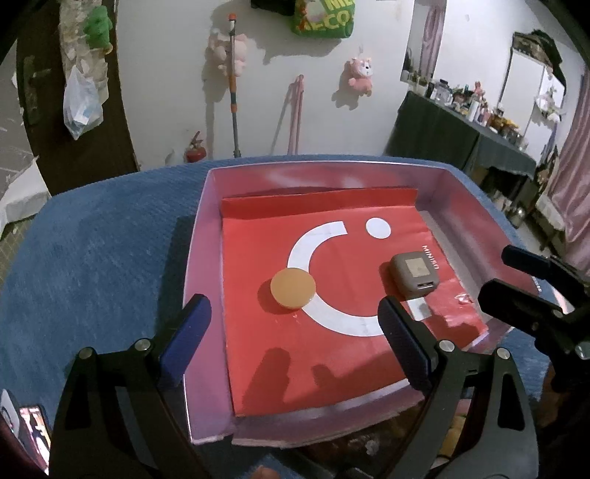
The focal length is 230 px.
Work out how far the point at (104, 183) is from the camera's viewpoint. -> 29.7 cm.
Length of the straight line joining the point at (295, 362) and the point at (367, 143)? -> 163.2 cm.
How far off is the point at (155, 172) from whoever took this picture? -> 31.9 cm.
